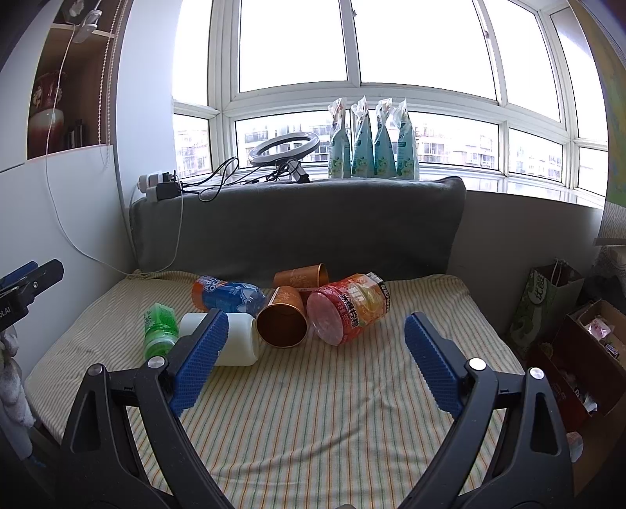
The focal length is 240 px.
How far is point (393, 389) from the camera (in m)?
0.23
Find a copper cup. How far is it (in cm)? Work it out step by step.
Pixel: (281, 322)
Opposite edges: (266, 305), (306, 333)
Size in the image = √((306 − 266)² + (333 − 305)²) = 49 px
True size ≈ 6.7 cm
Depth = focal length × true size / size in the image = 240 × 6.7 / 49 = 32.8 cm
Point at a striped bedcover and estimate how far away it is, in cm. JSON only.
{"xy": [318, 425], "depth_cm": 20.0}
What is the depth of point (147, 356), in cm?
22.6
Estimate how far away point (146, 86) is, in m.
0.53
